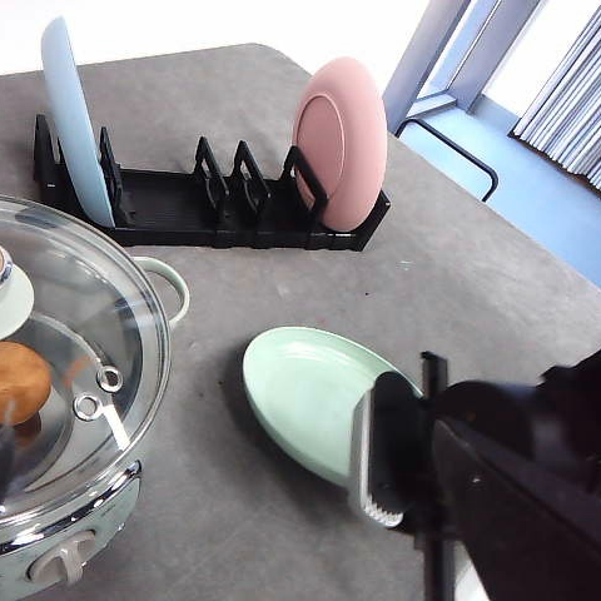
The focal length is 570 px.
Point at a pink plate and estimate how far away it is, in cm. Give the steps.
Position in the image: (338, 130)
Opposite edges: (339, 58), (339, 231)
Size in the image = 231 - 58 = 173 px
True size: about 19.4 cm
Distance = focal length * true size / size in the image = 570 * 19.4 / 173 = 63.9 cm
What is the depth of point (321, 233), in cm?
71.0
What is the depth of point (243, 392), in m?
0.54
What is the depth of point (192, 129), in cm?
83.9
